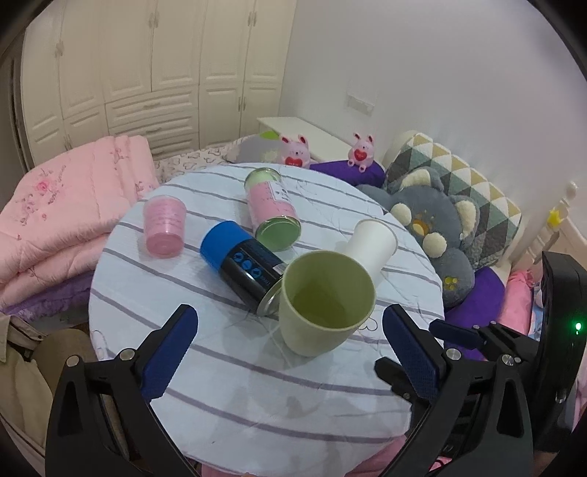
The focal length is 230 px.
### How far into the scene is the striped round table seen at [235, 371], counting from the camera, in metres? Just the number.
0.197

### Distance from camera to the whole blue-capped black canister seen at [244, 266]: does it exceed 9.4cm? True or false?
True

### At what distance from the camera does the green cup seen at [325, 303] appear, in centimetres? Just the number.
23.5

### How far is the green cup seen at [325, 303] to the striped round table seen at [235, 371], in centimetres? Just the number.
11.9

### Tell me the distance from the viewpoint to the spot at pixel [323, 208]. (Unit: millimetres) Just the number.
413

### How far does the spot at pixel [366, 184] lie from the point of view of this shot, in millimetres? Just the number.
903

